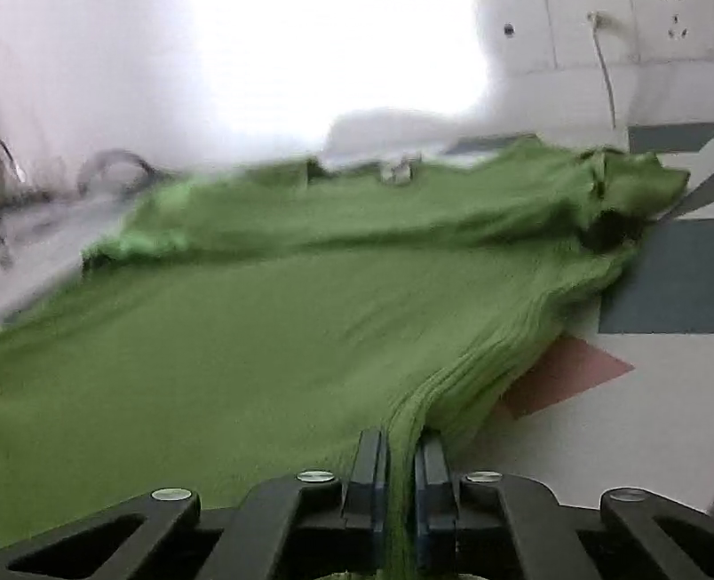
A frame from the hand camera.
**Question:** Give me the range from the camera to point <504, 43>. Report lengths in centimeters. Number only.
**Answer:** 63.9

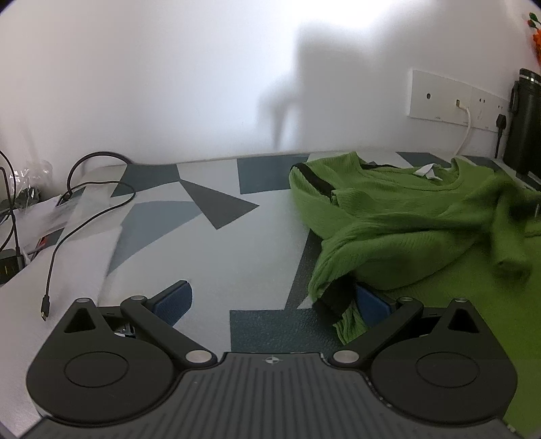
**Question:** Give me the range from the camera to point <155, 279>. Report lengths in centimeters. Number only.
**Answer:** 18.1

